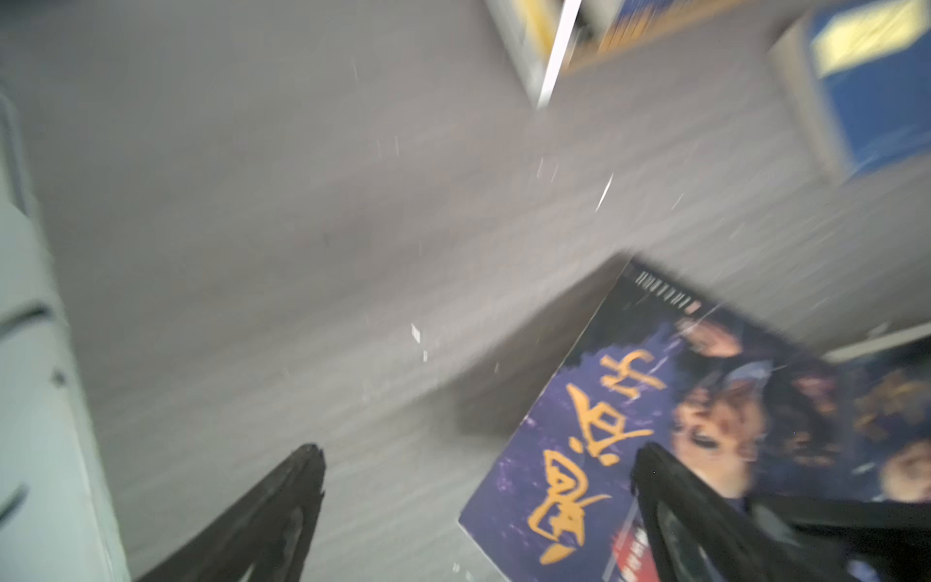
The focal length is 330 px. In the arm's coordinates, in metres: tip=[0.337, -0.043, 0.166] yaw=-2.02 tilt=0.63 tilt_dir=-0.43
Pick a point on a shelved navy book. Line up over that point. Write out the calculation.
Shelved navy book: at (851, 57)
Where the gripper would land: (475, 385)
Offset right in the image ~ 0.317 m
Offset up in the image ~ 0.252 m
Image right, in the arm's axes = (cos(yaw), sin(yaw)) = (cos(-2.02), sin(-2.02)) = (-0.434, -0.901)
Image up, in the arm's axes = (-sin(yaw), cos(yaw)) = (0.901, -0.434)
Move = offset right * image right + offset up * image up = 0.317 * (-0.434, -0.901) + 0.252 * (0.901, -0.434) = (0.089, -0.395) m
Goal = tip + move = (0.337, -0.043) + (0.089, -0.395) = (0.426, -0.438) m
Length of the move = sqrt(0.089**2 + (-0.395)**2) = 0.405 m
Lined up to begin with (within 0.02 m)? 0.405 >= 0.02, so no
